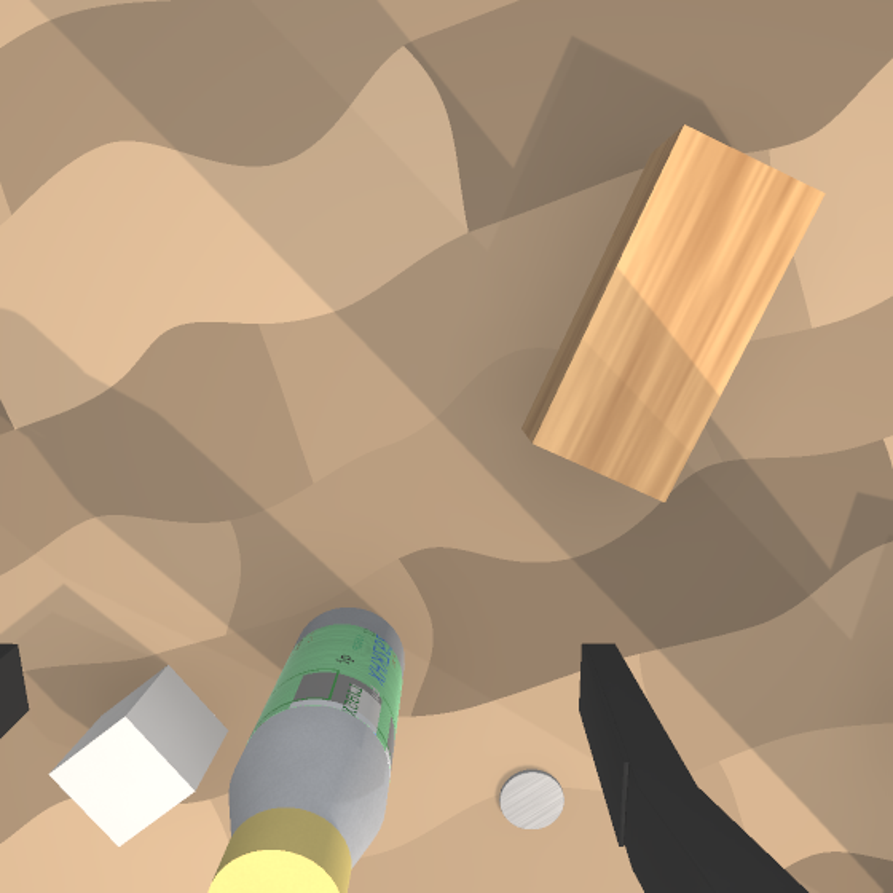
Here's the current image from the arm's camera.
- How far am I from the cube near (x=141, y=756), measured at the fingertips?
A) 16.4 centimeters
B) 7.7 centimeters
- A
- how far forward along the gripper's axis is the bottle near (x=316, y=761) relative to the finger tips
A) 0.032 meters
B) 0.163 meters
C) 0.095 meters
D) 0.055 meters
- D
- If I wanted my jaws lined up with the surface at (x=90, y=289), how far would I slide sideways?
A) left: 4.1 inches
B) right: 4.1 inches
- A
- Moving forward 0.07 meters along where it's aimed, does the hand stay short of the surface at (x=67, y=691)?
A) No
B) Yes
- B
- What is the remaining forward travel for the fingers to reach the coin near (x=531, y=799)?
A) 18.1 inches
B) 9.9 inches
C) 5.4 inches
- C
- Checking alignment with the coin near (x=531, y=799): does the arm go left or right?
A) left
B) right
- B
